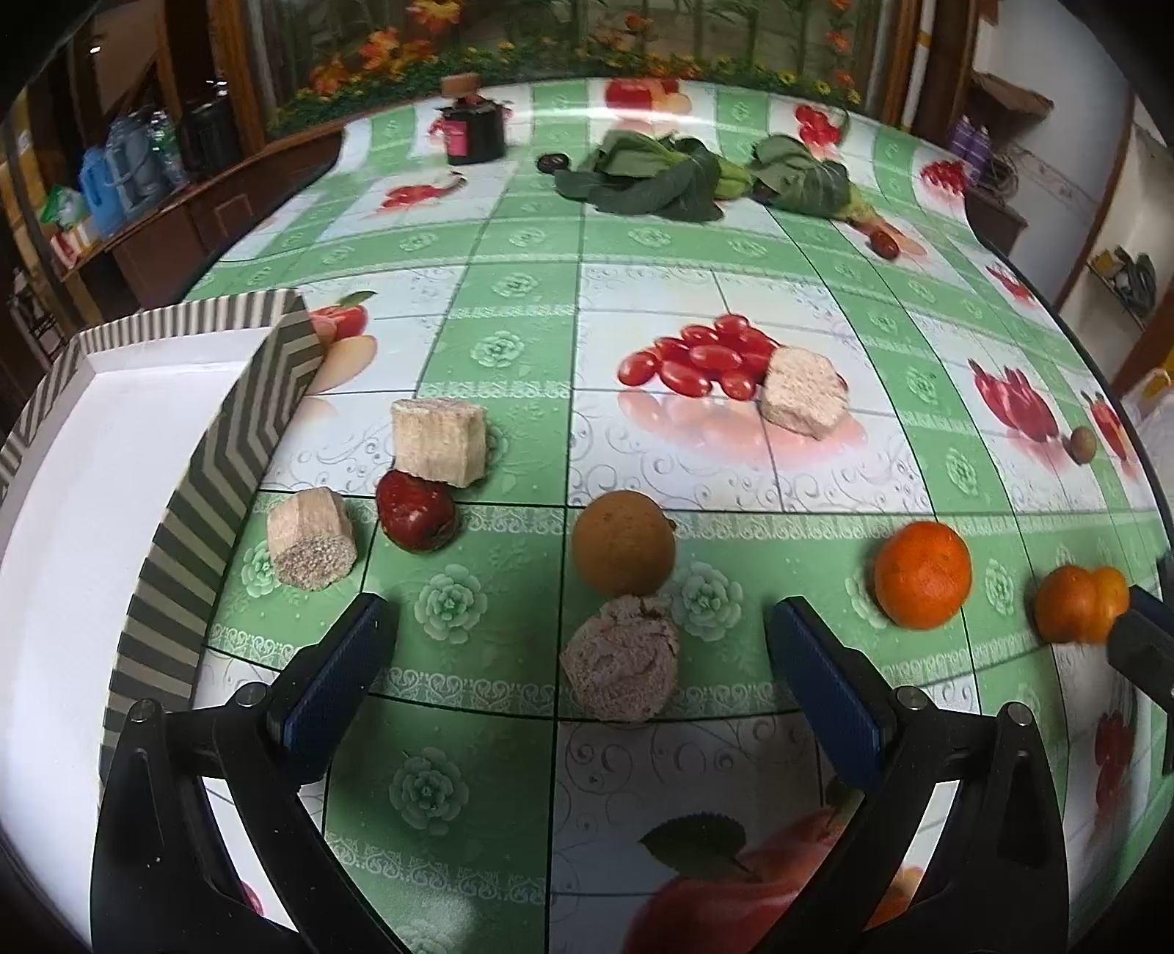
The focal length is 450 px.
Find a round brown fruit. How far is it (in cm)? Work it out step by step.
Pixel: (624, 544)
Endpoints: (570, 544), (676, 544)
Size in pixels = 676 - 570 = 106 px
Physical size ≈ 2.6 cm
Distance from the camera = focal length * physical size / size in pixels = 450 * 2.6 / 106 = 11.0 cm
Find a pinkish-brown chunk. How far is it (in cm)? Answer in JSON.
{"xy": [621, 661], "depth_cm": 9.4}
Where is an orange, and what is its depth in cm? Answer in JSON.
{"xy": [923, 577], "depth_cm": 9.6}
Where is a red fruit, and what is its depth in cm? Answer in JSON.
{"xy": [415, 511], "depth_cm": 11.6}
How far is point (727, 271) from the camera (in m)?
0.21
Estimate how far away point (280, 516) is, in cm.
10.5
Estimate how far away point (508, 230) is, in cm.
23.8
